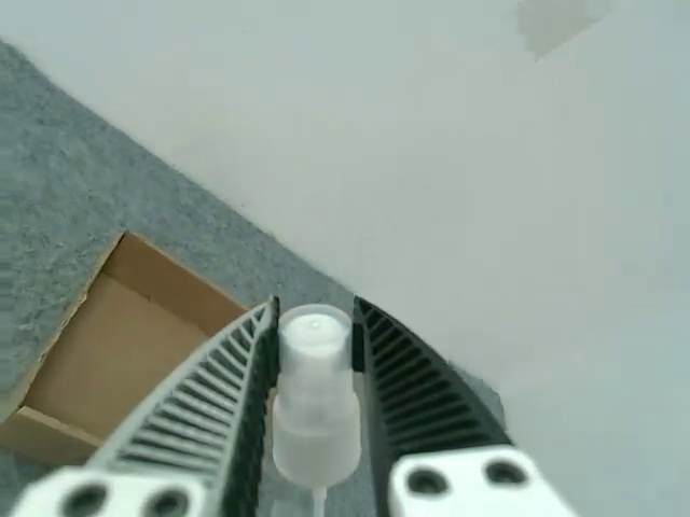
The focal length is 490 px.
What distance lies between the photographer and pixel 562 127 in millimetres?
481

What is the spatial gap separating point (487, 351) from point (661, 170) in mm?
368

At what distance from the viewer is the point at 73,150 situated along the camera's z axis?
41.7cm

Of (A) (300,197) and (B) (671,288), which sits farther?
(B) (671,288)

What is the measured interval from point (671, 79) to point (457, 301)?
0.359m

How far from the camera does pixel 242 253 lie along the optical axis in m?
0.520

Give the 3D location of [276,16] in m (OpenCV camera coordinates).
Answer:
(-0.057, -0.211, 0.419)

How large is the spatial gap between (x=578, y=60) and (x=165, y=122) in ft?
1.299

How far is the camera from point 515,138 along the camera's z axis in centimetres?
49.2

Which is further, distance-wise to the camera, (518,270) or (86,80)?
(518,270)

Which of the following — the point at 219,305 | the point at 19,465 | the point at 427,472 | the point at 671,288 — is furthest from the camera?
the point at 671,288

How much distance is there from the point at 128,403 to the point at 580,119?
0.466 metres

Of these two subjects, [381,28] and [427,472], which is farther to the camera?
[381,28]

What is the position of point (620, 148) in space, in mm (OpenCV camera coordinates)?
(281, -116, 494)

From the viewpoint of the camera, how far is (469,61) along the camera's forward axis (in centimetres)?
43.8

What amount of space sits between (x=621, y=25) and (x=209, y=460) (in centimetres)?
47.8

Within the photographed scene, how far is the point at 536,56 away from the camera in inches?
17.05

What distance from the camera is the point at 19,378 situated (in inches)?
11.56

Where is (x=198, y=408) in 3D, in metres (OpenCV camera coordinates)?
(-0.027, 0.028, 0.093)

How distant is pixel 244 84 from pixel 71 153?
0.164 m

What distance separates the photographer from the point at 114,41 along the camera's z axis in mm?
447

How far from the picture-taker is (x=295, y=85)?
0.460m

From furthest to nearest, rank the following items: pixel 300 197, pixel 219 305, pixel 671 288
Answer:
pixel 671 288, pixel 300 197, pixel 219 305
